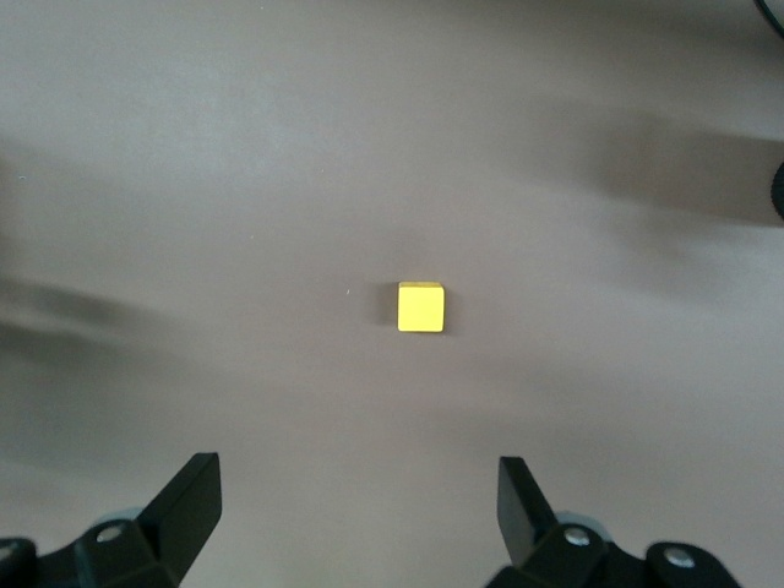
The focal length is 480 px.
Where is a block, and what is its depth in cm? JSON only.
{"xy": [423, 306], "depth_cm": 51.9}
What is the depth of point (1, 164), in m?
0.56
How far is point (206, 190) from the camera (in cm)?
55.7
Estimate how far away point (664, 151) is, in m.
0.54
